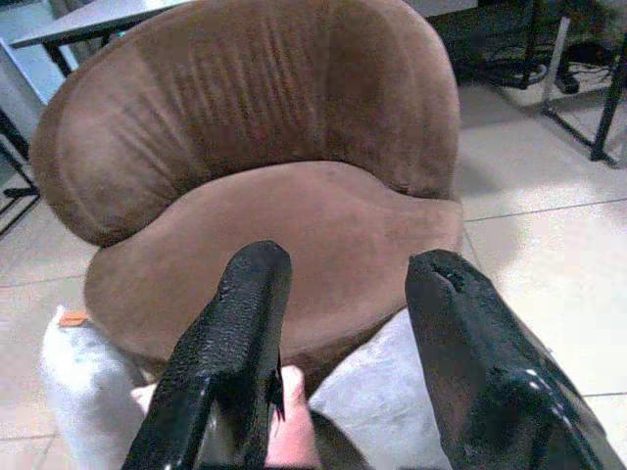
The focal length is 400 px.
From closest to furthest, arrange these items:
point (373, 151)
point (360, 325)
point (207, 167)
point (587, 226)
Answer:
point (360, 325) < point (373, 151) < point (207, 167) < point (587, 226)

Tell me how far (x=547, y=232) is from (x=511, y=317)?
124.1 centimetres

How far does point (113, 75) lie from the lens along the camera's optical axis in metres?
0.848

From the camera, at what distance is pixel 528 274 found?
1.045m

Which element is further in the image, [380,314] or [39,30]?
[39,30]

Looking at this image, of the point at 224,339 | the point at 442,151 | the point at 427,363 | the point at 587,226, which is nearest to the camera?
the point at 224,339

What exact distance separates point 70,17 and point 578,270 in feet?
5.249

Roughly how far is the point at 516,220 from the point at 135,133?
3.485 feet

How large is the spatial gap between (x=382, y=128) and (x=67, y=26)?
91.5 centimetres

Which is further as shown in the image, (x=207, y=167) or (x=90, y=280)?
(x=207, y=167)

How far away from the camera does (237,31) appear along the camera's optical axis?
2.847 ft

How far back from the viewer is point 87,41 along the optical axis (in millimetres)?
1133

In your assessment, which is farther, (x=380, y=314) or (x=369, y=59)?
(x=369, y=59)

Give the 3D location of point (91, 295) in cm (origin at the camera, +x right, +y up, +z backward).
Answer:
(-44.4, -12.1, -78.0)

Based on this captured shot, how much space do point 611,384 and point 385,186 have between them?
611mm

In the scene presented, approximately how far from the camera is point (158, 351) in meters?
0.658

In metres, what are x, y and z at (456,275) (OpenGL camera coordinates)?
(0.028, -0.008, -0.080)

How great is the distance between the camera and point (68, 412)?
0.654m

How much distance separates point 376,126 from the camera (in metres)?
0.771

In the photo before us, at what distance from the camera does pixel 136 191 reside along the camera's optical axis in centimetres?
87.4

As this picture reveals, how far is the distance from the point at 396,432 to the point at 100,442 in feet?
1.655

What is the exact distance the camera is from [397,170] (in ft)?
2.541

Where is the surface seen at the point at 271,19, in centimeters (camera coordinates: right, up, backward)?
(-9.9, 46.2, -85.5)
